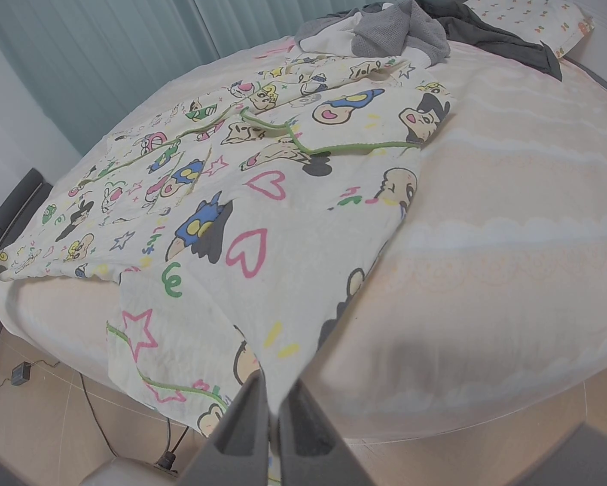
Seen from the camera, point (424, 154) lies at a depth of 14 cm.
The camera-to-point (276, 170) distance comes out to 13 cm.
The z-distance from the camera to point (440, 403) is 8 cm.
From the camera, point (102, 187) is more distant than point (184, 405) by 14 cm.
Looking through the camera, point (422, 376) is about 8 cm away.
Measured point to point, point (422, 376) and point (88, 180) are 47 cm apart.
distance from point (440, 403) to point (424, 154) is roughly 14 cm
